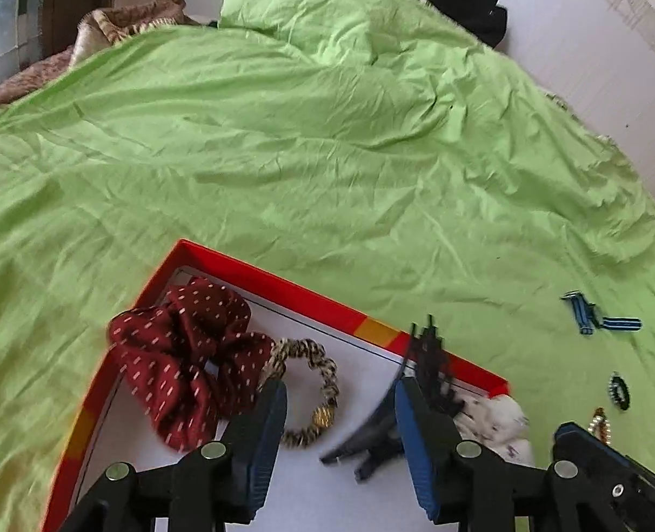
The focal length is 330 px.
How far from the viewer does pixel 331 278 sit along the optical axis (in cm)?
24.7

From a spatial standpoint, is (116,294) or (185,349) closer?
(185,349)

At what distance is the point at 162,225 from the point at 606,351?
1.905 ft

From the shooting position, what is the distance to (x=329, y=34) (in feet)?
1.264

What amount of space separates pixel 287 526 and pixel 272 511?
0.012 meters

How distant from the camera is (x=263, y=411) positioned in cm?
9.1

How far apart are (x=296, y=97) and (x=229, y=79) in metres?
0.078

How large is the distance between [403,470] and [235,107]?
35.2 centimetres

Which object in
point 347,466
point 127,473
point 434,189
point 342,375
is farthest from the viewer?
point 434,189

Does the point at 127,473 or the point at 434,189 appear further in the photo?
the point at 434,189

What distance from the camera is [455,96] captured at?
38.5 centimetres

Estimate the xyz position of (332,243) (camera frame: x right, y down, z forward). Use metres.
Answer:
(0.004, -0.018, 0.267)

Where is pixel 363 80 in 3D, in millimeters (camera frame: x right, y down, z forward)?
(41, -227, 356)

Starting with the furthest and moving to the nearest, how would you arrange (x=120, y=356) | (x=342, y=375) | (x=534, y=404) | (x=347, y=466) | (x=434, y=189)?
(x=434, y=189) → (x=534, y=404) → (x=342, y=375) → (x=347, y=466) → (x=120, y=356)

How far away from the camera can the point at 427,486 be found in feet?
0.213

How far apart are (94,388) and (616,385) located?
578 mm

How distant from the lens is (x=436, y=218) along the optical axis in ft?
1.134

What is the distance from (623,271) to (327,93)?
0.576 meters

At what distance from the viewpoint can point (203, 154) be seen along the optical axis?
10.51 inches

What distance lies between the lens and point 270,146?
0.304 m

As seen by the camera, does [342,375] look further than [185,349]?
Yes

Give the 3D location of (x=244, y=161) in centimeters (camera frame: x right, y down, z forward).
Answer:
(-7.4, -9.4, 28.0)

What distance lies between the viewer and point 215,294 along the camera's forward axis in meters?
0.170
